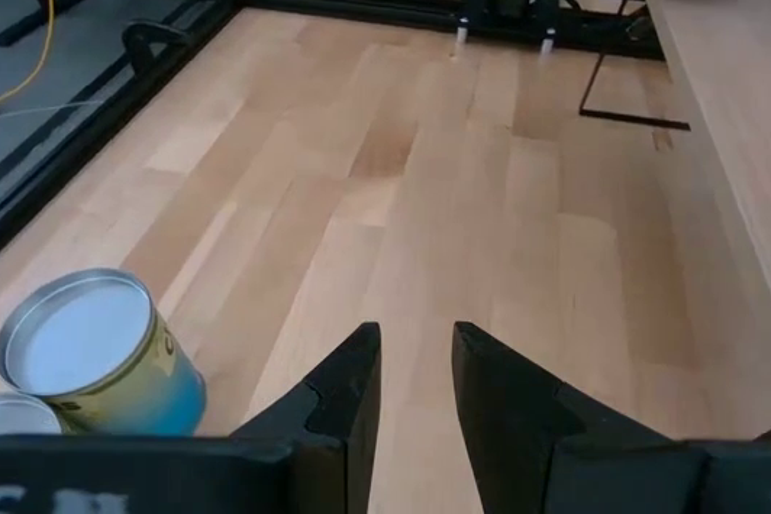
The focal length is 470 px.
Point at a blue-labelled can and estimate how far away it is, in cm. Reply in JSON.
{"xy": [92, 355], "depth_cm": 20.9}
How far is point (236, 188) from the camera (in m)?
0.415
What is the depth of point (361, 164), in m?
0.439
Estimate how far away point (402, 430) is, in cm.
28.4
